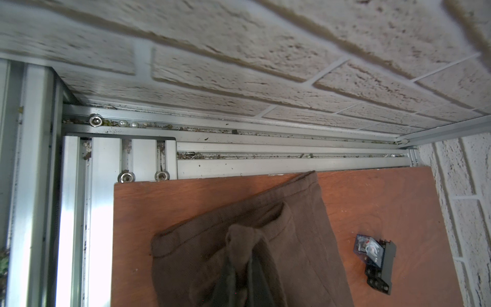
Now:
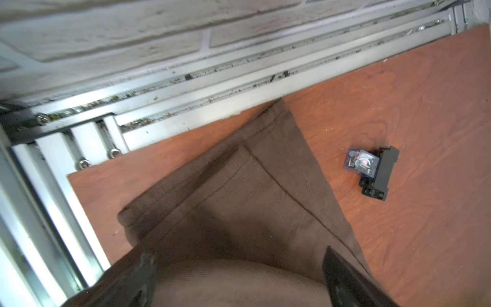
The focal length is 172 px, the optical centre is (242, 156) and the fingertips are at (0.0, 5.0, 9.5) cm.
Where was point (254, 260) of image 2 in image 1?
out of view
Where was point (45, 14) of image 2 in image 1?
[201, 54]
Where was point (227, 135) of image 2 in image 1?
[270, 189]
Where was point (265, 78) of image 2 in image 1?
[296, 154]
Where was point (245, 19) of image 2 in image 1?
[299, 108]
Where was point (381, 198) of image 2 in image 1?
[386, 291]
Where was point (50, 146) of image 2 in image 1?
[102, 149]
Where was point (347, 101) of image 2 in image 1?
[356, 192]
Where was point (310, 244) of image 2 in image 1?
out of view
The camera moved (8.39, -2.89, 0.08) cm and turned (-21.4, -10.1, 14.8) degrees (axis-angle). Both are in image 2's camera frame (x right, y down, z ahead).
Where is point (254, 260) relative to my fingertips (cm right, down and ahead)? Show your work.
Same point in image 1: out of view, so can't triangulate
Estimated depth ≈ 20.7 cm
Right of the camera ≈ 1.5 cm
Down from the camera ≈ 11.7 cm
Offset = (right, down, depth) - fingertips = (1.5, 11.7, 20.7) - (0.0, 5.0, 9.5) = (1.5, 6.7, 11.2) cm
Would the fingertips close on that exact spot? no
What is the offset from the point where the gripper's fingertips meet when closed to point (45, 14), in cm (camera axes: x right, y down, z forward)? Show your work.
Same point in image 1: (201, 54)
Lens distortion: small
Without the rotation = (201, 54) rotated by (21.4, 10.1, -14.8) degrees = (181, -37)
Parallax in x = 181 - 45 = 136 px
Pixels from centre = 181 - 242 = -61 px
Depth = (focal length * move right - pixels from centre * move ahead) / parallax = (172 * 8.39 - (-61) * 0.08) / 136 = (1443.08 - (-4.88)) / 136 = 1447.96 / 136 = 10.6 cm
Right of the camera ≈ -12.2 cm
Down from the camera ≈ -8.2 cm
Offset = (right, down, depth) - fingertips = (-12.2, -8.2, 10.6) - (0.0, 5.0, 9.5) = (-12.2, -13.2, 1.1) cm
Would the fingertips close on that exact spot? no
